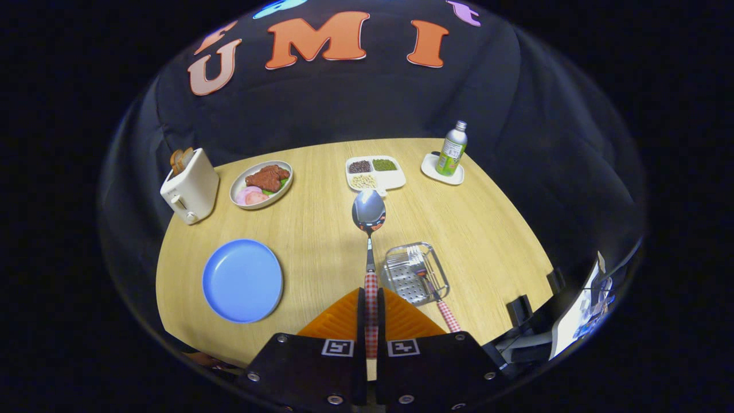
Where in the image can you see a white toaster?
(190,186)

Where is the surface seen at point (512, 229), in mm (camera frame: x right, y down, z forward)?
(376, 46, 394)

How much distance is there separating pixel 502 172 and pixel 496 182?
77mm

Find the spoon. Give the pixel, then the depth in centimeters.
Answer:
(369,214), 20.6 centimeters

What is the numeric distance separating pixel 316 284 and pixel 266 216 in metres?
0.237

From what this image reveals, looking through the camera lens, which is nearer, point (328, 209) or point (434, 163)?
point (328, 209)

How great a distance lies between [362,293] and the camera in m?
0.132

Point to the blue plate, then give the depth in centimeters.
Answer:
(242, 280), 29.5 centimeters

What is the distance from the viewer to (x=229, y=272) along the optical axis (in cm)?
29.8

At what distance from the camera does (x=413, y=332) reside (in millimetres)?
77

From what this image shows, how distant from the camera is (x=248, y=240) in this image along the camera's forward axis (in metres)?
0.336

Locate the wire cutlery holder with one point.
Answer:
(410, 275)

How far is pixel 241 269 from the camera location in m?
0.308

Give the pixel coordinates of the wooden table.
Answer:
(321, 229)

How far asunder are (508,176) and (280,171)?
0.984 meters

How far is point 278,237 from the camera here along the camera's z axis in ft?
1.245

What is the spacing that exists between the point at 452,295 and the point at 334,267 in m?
0.233

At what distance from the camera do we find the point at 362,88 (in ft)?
1.741

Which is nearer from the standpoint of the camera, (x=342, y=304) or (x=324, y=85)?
(x=342, y=304)

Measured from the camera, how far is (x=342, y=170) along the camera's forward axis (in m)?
0.534

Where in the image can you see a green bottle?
(452, 149)

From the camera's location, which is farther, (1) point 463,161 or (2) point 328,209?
(1) point 463,161

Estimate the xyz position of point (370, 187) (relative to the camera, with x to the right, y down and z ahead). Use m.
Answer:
(-0.003, -0.077, 0.467)
